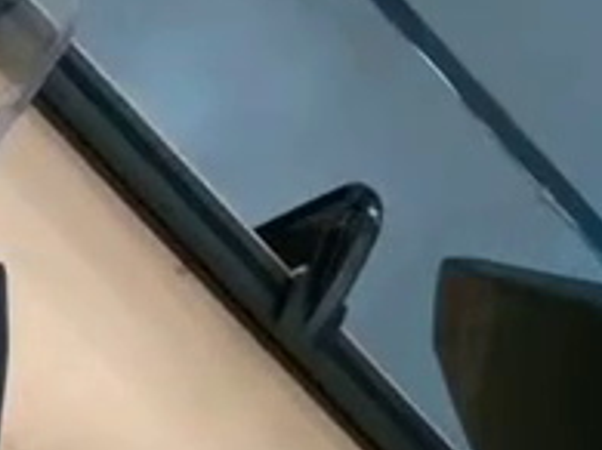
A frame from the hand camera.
| pixel (x=128, y=408) depth (from camera) | 36.6cm |
| distance camera to pixel (x=569, y=260) | 198.8cm |
| farther item, pixel (x=112, y=263) vs pixel (x=449, y=167) | Pixel (x=449, y=167) |
| pixel (x=57, y=297) camera range | 36.0cm |
